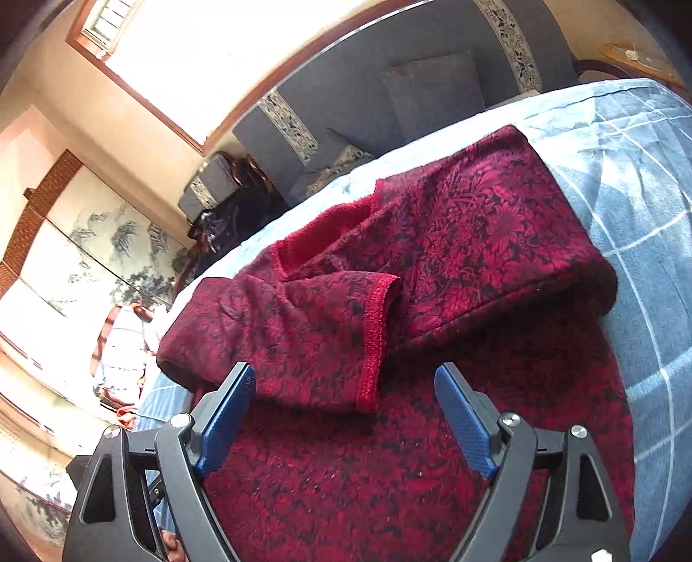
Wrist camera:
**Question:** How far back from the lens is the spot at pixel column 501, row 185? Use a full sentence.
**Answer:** In this image, the depth of the spot at pixel column 501, row 185 is roughly 13.2 centimeters.

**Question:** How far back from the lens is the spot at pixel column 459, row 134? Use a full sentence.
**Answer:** In this image, the depth of the spot at pixel column 459, row 134 is roughly 27.3 centimeters.

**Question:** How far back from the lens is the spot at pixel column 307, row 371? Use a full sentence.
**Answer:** In this image, the depth of the spot at pixel column 307, row 371 is roughly 17.2 centimeters.

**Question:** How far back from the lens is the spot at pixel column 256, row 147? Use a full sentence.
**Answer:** In this image, the depth of the spot at pixel column 256, row 147 is roughly 111.5 centimeters.

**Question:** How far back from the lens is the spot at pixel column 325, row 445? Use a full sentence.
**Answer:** In this image, the depth of the spot at pixel column 325, row 445 is roughly 15.5 centimeters.

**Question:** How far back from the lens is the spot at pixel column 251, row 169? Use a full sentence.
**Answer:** In this image, the depth of the spot at pixel column 251, row 169 is roughly 129.5 centimeters.

